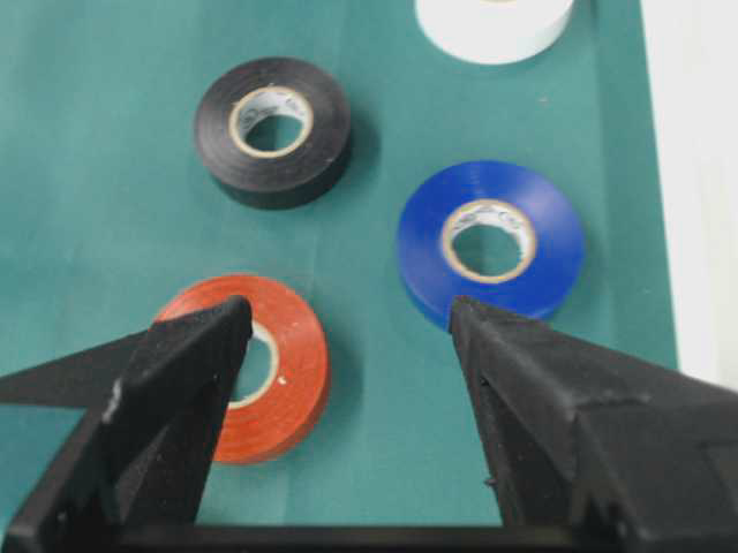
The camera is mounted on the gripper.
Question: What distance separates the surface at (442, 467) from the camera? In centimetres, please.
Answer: 28.8 centimetres

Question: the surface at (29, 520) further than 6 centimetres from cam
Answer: yes

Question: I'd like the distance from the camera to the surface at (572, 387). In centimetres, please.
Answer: 9.6 centimetres

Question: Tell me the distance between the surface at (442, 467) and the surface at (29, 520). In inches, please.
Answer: 8.9 inches

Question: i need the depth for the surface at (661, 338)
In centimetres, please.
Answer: 30.0 centimetres

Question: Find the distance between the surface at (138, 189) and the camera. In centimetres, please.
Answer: 34.3 centimetres

